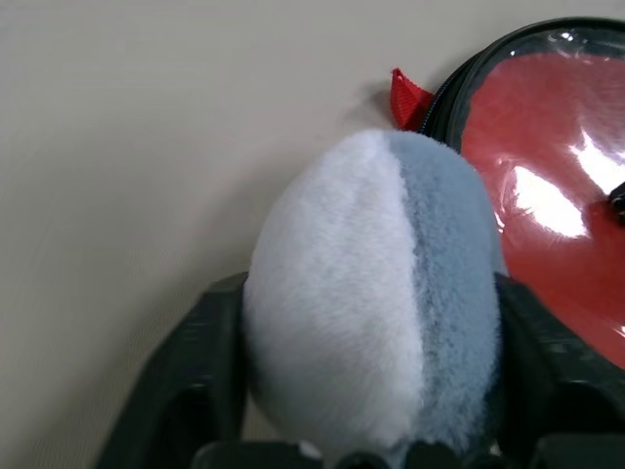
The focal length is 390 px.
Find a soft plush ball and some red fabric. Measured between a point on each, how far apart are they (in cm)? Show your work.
Soft plush ball: pixel (372, 308), depth ≈ 6.3 cm
Red fabric: pixel (411, 100), depth ≈ 15.2 cm
Offset in the image plane ≈ 7.2 cm
Depth offset = 15.2 - 6.3 = 8.9 cm
Distance = √(offset in the image plane² + depth offset²) = √(7.2² + 8.9²) = 11.4 cm
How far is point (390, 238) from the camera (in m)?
0.068
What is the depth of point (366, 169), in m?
0.076
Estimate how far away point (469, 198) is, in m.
0.077
